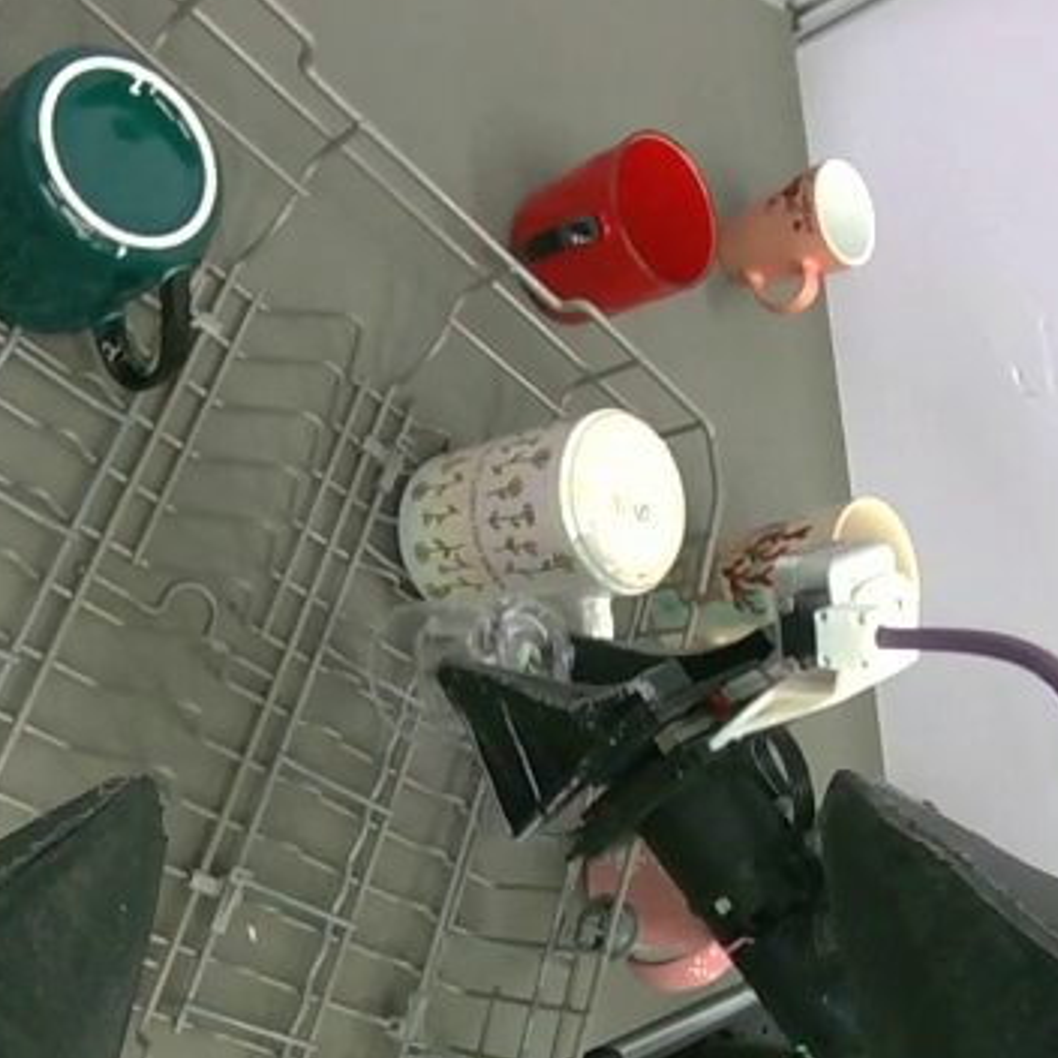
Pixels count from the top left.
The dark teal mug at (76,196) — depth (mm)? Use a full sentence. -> The camera sees the dark teal mug at (76,196) at a depth of 410 millimetres.
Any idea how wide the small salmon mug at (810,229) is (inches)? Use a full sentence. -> In reality, the small salmon mug at (810,229) is 2.6 inches wide.
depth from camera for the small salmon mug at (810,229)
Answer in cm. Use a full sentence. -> Looking through the camera, the small salmon mug at (810,229) is about 75.7 centimetres away.
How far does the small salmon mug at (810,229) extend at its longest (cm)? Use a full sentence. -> End to end, the small salmon mug at (810,229) spans about 9.9 centimetres.
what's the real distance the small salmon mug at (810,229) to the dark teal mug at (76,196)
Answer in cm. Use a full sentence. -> The vector from the small salmon mug at (810,229) to the dark teal mug at (76,196) has a length of 50.9 centimetres.
